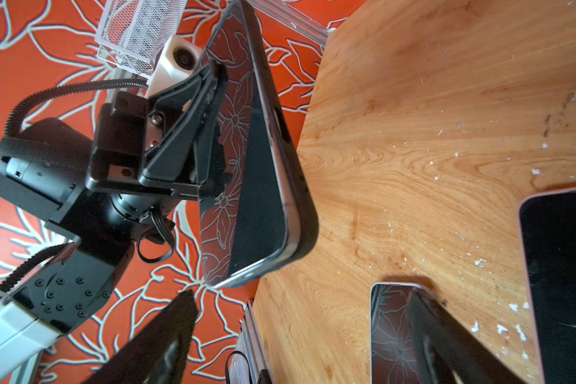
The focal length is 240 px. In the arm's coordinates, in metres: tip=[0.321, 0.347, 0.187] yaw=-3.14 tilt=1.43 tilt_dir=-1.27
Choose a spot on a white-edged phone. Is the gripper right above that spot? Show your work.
White-edged phone: at (391, 328)
Where the gripper would land: (536, 339)
Error right in the image ~ -0.112 m
Error up in the image ~ 0.027 m
Image right, in the arm's axes = (cos(yaw), sin(yaw)) = (cos(-3.14), sin(-3.14)) = (-1.000, -0.002)
Image up, in the arm's axes = (-sin(yaw), cos(yaw)) = (0.002, -1.000)
Move = error right * image right + error up * image up = -0.112 * (-1.000, -0.002) + 0.027 * (0.002, -1.000) = (0.112, -0.027) m
Goal = tip + move = (0.321, 0.347) + (0.112, -0.027) = (0.433, 0.320) m
Distance to move = sqrt(0.112**2 + (-0.027)**2) = 0.115 m
Lined up (within 0.02 m)? 0.115 >= 0.02, so no
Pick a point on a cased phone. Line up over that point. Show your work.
Cased phone: at (249, 177)
Where the gripper would land: (536, 339)
Error right in the image ~ 0.004 m
Error up in the image ~ 0.046 m
Image right, in the arm's axes = (cos(yaw), sin(yaw)) = (cos(-3.14), sin(-3.14)) = (-1.000, -0.002)
Image up, in the arm's axes = (-sin(yaw), cos(yaw)) = (0.002, -1.000)
Move = error right * image right + error up * image up = 0.004 * (-1.000, -0.002) + 0.046 * (0.002, -1.000) = (-0.004, -0.046) m
Goal = tip + move = (0.321, 0.347) + (-0.004, -0.046) = (0.317, 0.301) m
Distance to move = sqrt((-0.004)**2 + (-0.046)**2) = 0.046 m
Lined up before moving (within 0.02 m)? 0.046 >= 0.02, so no
